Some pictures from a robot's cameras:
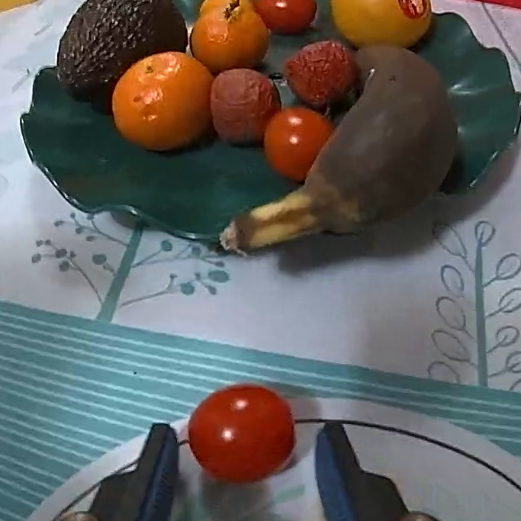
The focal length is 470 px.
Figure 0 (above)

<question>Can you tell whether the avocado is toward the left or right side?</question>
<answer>left</answer>
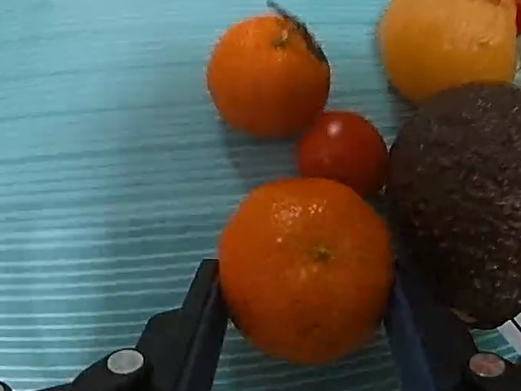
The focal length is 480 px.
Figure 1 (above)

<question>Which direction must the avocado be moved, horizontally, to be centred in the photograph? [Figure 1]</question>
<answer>left</answer>
